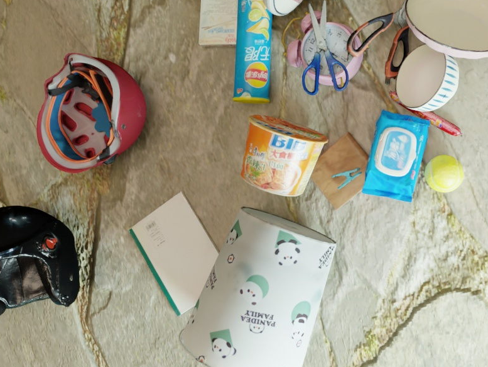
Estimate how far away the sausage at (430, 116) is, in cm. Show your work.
Edges: (389, 94), (461, 135)
True size ≈ 14.8 cm
Size in pixels = √((461 − 389)² + (135 − 94)²) = 83 px
Focal length ≈ 580 px
Depth = focal length × true size / size in pixels = 580 × 14.8 / 83 = 103.4 cm
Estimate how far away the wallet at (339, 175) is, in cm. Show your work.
Edges: (319, 189), (365, 152)
True size ≈ 11.1 cm
Size in pixels = √((365 − 319)² + (189 − 152)²) = 59 px
Depth = focal length × true size / size in pixels = 580 × 11.1 / 59 = 109.1 cm
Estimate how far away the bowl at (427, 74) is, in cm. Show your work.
Edges: (426, 45), (426, 111)
True size ≈ 11.6 cm
Size in pixels = 111 − 45 = 66 px
Depth = focal length × true size / size in pixels = 580 × 11.6 / 66 = 101.9 cm
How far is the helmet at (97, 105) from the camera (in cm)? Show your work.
Edges: (77, 53), (77, 172)
True size ≈ 24.0 cm
Size in pixels = 172 − 53 = 119 px
Depth = focal length × true size / size in pixels = 580 × 24.0 / 119 = 117.0 cm
